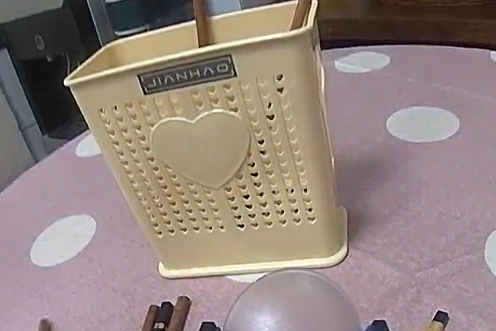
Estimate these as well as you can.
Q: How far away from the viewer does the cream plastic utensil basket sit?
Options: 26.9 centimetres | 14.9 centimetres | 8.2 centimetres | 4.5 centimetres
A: 26.9 centimetres
